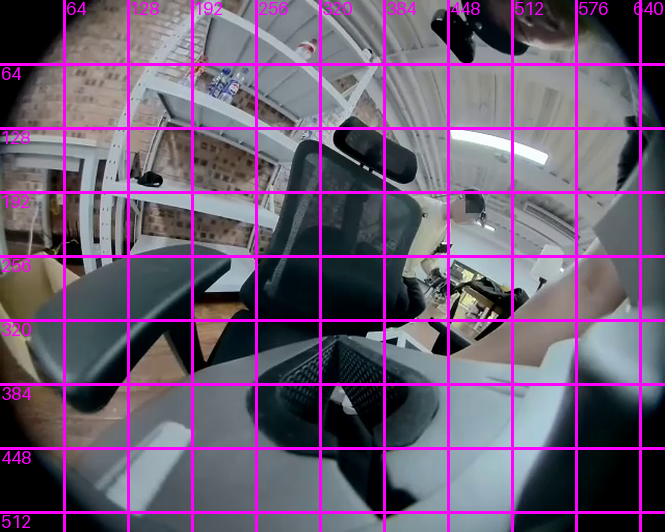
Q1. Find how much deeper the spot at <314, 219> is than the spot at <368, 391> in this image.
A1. 35.9 cm

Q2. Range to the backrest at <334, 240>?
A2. 45.3 cm

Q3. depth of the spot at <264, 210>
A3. 108.7 cm

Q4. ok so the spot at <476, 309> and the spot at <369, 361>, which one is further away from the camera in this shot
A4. the spot at <476, 309>

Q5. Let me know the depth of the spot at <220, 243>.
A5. 122.2 cm

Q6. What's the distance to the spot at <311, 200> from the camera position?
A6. 43.0 cm

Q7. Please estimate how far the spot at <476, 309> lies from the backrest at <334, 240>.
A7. 520.9 cm

